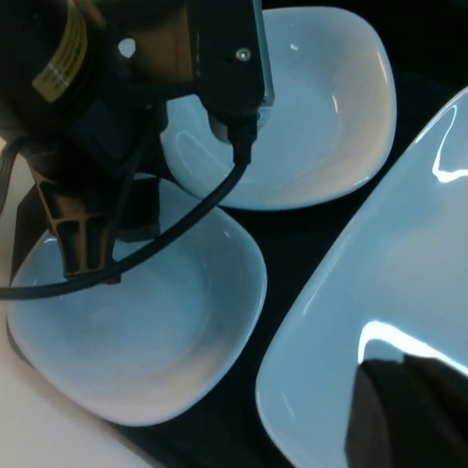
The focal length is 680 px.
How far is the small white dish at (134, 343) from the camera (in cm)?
35.8
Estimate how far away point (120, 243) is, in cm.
37.0
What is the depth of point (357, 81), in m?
0.38
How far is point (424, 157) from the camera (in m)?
0.36
